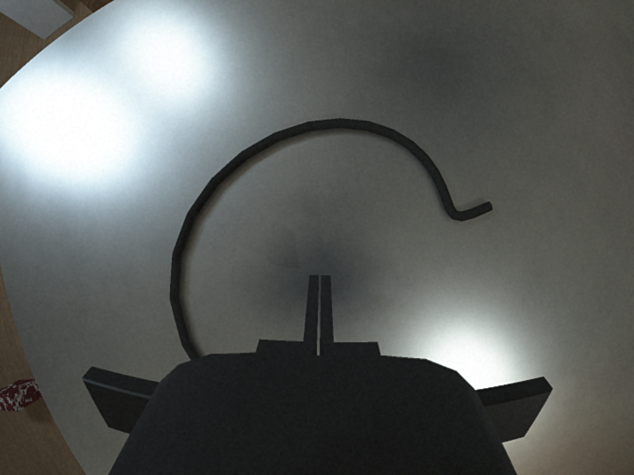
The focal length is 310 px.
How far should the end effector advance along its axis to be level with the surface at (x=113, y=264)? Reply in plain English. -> For the fingertips to be even with the surface at (x=113, y=264), the arm must advance 2.3 centimeters.
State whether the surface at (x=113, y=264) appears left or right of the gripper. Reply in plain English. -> Aligning the TCP with the surface at (x=113, y=264) requires a shift to the left.
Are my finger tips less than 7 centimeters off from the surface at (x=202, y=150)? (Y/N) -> N
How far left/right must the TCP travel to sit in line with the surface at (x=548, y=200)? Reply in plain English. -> The left/right displacement of the surface at (x=548, y=200) relative to the tool tip is 13.5 centimeters to the right.
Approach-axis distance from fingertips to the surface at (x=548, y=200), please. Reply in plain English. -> The gripper's remaining advance to be level with the surface at (x=548, y=200) is 3.1 centimeters.
